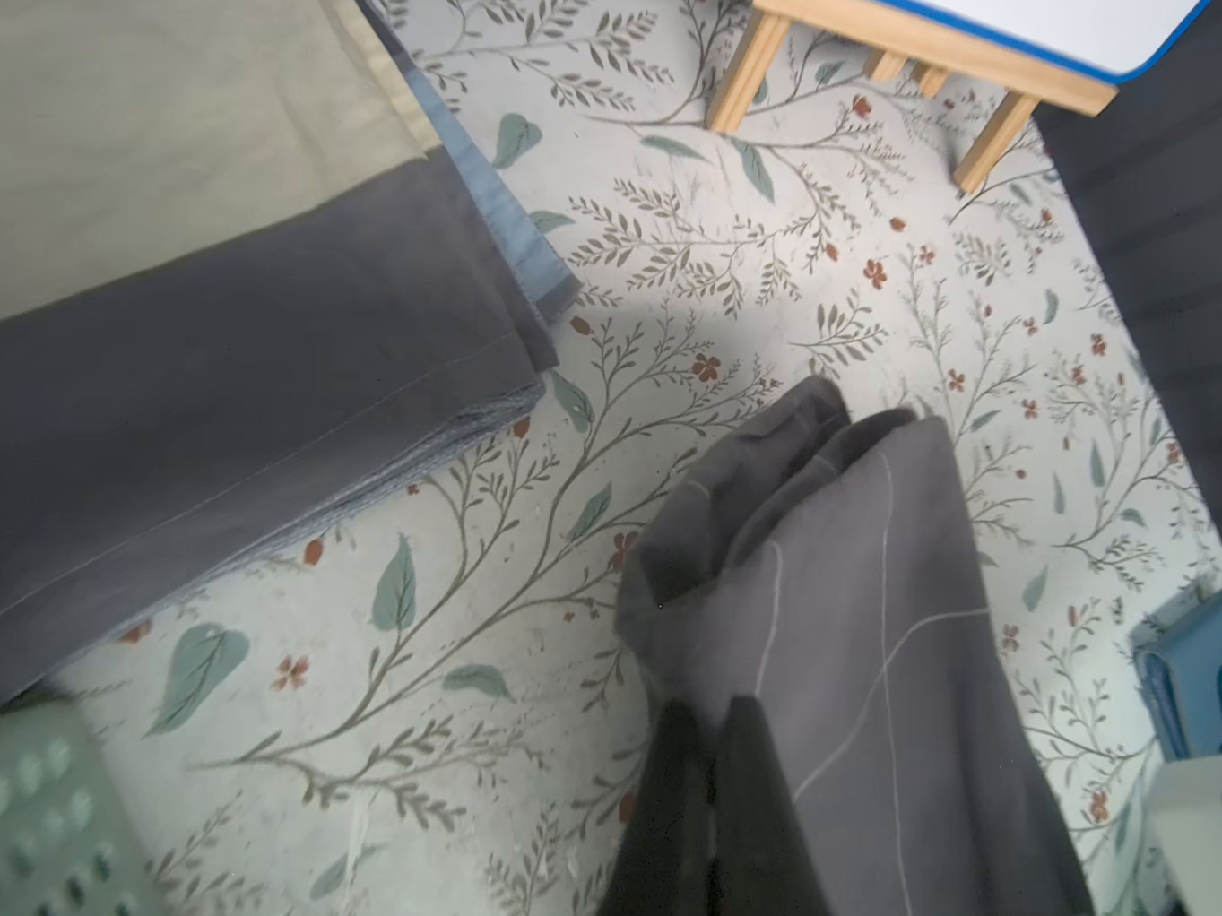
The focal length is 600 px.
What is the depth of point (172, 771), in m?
0.19
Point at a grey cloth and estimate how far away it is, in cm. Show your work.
Position in the image: (156, 427)
Edge pixels: (114, 282), (222, 567)
Apparent size = √((222 - 114)² + (567 - 282)²) = 305 px
Physical size ≈ 9.3 cm
Depth = focal length × physical size / apparent size = 600 × 9.3 / 305 = 18.3 cm
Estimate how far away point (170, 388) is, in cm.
19.2
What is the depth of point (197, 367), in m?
0.20
